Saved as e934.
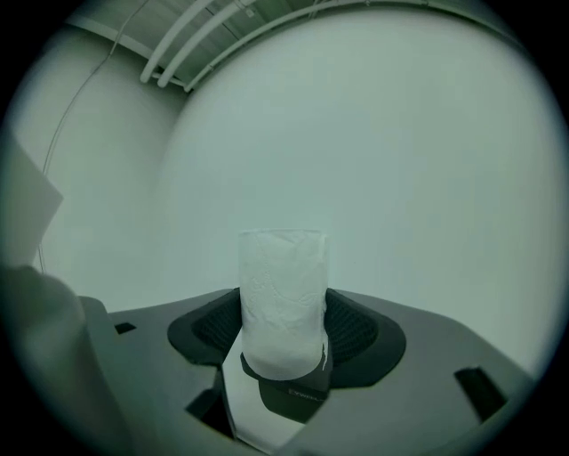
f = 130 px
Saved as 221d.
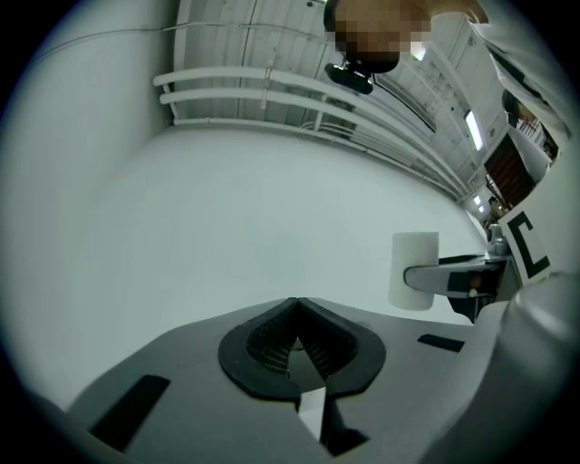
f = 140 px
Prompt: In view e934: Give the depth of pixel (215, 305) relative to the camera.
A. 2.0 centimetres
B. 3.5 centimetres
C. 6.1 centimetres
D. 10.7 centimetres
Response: C

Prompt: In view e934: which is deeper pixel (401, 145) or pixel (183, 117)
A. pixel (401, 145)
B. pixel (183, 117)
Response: B

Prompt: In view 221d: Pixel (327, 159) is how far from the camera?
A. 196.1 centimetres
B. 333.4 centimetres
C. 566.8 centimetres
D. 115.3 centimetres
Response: D

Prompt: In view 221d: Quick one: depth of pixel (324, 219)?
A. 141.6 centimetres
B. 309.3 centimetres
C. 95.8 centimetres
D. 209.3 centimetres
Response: C

